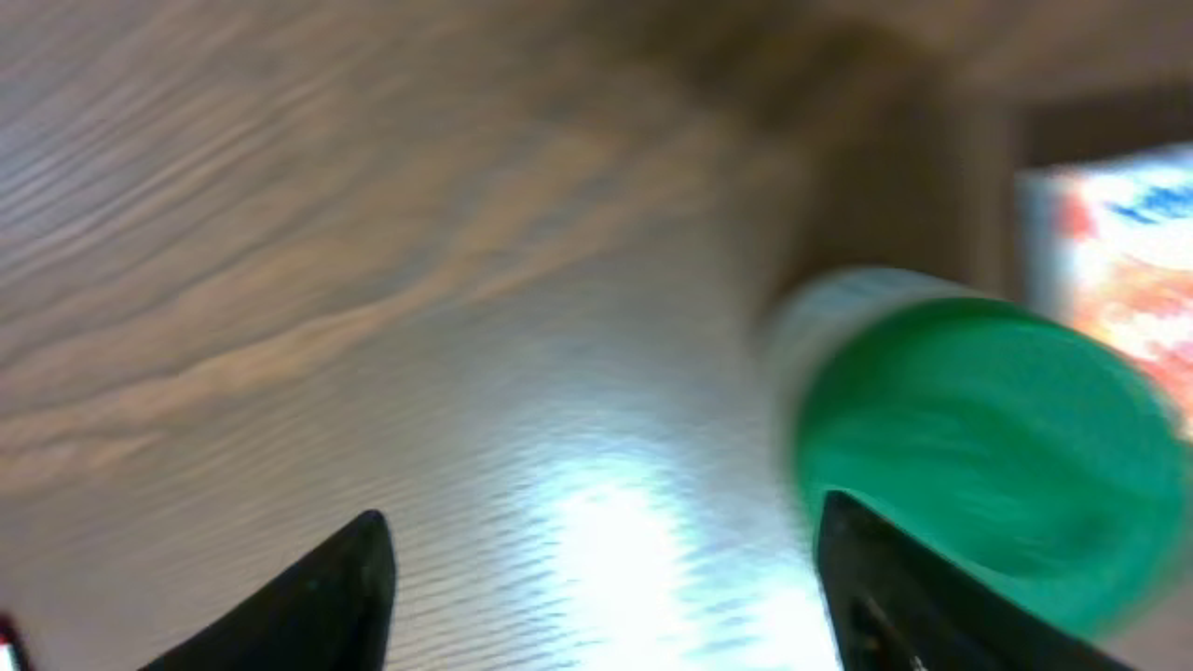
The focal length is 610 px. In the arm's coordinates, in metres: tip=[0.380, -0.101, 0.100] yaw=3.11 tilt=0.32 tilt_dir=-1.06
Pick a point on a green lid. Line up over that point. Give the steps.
Green lid: pixel (983, 425)
Going straight down, the gripper lands at: (647, 388)
Gap right in the image ≈ 0.065 m
Gap up in the image ≈ 0.017 m (measured in the arm's xy plane; from this camera angle, the point appears below the landing spot)
Image right, in the arm's axes = (cos(yaw), sin(yaw)) = (cos(3.11), sin(3.11)) = (-1.000, 0.032)
Image up, in the arm's axes = (-sin(yaw), cos(yaw)) = (-0.032, -1.000)
Move = gap right · image right + gap up · image up = 0.065 · (-1.000, 0.032) + 0.017 · (-0.032, -1.000) = (-0.066, -0.015) m
Goal = tip + move = (0.380, -0.101) + (-0.066, -0.015) = (0.314, -0.116) m
Distance to move = √((-0.066)² + (-0.015)²) = 0.068 m
Lined up before the move (within 0.02 m)? 0.068 ≥ 0.02, so no
